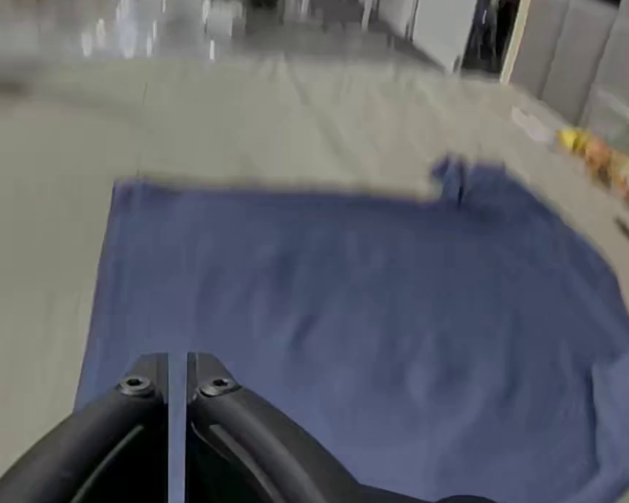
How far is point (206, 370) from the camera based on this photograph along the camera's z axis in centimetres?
9.8

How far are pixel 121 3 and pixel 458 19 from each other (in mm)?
3223

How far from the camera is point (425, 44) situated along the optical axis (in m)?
3.122

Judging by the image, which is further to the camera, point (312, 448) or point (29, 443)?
point (29, 443)

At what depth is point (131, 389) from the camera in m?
0.084

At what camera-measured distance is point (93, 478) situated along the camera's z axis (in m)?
0.060

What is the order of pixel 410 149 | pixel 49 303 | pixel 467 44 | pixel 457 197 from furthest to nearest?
pixel 467 44
pixel 410 149
pixel 457 197
pixel 49 303

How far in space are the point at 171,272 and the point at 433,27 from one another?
333.7 cm

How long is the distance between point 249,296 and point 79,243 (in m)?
0.177

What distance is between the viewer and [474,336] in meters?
0.405

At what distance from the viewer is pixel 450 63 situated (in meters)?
2.790

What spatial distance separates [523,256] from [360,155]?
0.908ft

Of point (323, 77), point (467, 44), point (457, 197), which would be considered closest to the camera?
point (457, 197)

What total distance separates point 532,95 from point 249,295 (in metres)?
1.151

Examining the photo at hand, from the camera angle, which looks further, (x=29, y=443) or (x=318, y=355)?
(x=318, y=355)

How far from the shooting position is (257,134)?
60.6cm

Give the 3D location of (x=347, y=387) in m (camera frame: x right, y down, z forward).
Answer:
(0.031, 0.109, 0.332)

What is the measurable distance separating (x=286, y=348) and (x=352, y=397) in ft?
0.224

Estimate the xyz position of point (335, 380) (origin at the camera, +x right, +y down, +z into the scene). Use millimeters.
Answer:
(21, 104, 334)

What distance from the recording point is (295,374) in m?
0.328

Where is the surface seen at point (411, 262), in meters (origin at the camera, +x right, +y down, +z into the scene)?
(0.109, 0.014, 0.465)

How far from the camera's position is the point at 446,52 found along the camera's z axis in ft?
9.305
